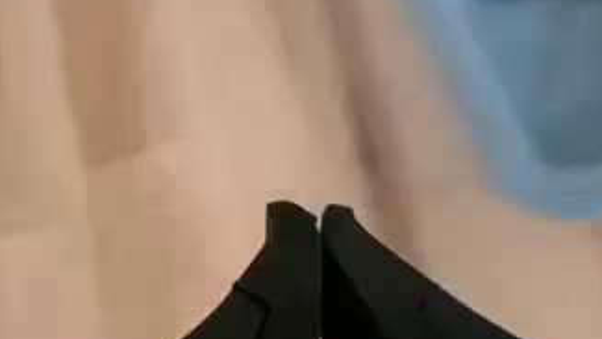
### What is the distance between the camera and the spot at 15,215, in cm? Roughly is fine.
20 centimetres

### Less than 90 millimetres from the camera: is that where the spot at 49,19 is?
nope

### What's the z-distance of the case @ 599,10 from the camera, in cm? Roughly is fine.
13 centimetres

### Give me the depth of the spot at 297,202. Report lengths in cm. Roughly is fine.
15 centimetres

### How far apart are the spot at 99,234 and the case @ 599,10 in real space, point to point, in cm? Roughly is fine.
14 centimetres

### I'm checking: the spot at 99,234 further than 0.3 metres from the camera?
nope

